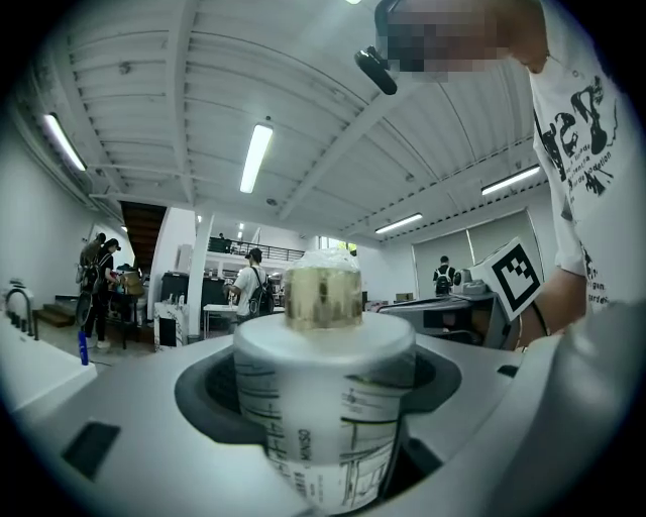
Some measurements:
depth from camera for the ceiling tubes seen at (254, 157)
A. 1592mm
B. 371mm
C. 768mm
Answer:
A
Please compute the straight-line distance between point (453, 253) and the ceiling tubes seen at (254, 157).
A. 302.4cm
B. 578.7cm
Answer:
B
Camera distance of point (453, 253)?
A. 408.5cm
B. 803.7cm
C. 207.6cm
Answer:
A
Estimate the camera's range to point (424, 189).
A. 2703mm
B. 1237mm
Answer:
A
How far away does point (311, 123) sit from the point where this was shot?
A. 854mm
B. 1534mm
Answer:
B
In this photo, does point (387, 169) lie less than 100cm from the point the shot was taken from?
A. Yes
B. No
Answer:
B
